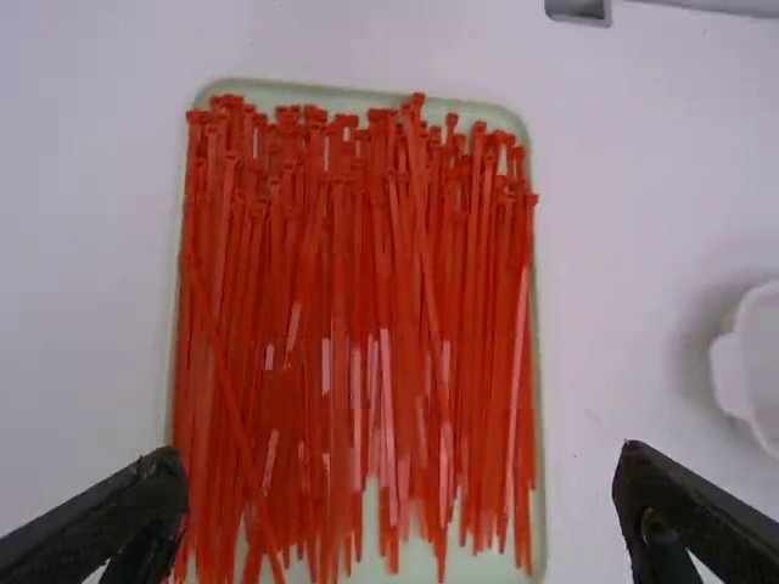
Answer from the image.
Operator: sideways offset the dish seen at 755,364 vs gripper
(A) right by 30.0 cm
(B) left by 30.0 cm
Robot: A
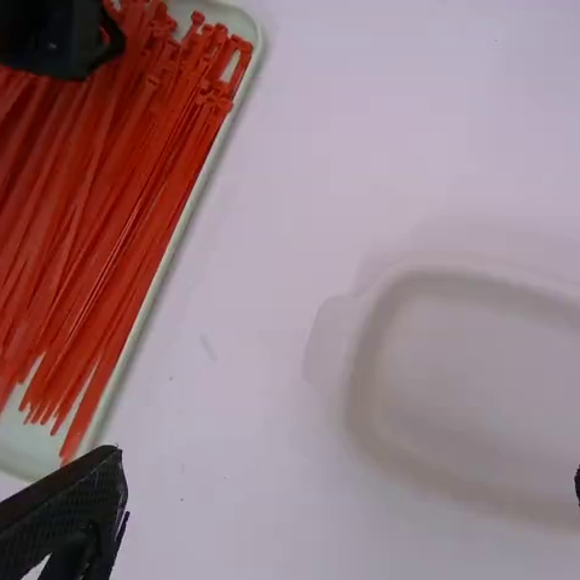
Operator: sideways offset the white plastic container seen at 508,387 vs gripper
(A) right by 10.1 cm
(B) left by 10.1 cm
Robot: A
